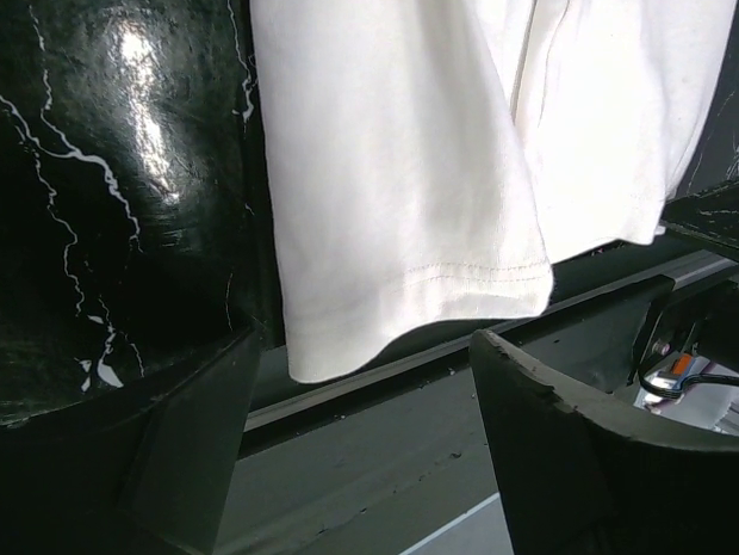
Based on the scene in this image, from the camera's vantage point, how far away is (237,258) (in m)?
0.14

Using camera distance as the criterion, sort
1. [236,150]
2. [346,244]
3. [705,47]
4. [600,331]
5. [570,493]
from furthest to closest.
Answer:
[600,331], [705,47], [346,244], [236,150], [570,493]

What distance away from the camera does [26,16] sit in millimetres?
92

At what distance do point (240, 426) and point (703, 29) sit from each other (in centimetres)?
24.8

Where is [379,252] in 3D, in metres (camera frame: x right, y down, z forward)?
(0.003, -0.008, 0.156)

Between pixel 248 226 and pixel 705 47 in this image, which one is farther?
pixel 705 47

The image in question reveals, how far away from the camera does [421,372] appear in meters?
0.21

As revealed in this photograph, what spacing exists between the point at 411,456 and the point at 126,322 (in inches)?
6.13

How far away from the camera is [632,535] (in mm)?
64

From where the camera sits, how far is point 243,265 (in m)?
0.14

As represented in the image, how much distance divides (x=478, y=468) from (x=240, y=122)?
0.784 ft

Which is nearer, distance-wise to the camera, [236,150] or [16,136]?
[16,136]

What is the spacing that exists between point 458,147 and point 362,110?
0.119 feet

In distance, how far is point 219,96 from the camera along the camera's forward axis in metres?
0.12

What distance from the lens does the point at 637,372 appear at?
1.179 feet

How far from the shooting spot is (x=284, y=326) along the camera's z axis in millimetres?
158

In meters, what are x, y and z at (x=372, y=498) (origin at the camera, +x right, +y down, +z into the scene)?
(0.001, 0.108, 0.224)

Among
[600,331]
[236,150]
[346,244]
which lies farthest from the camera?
[600,331]

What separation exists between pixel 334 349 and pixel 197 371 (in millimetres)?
59

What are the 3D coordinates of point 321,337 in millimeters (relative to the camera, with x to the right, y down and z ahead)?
(-16, 20, 153)

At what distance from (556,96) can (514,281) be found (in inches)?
2.80

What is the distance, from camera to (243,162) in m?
0.13
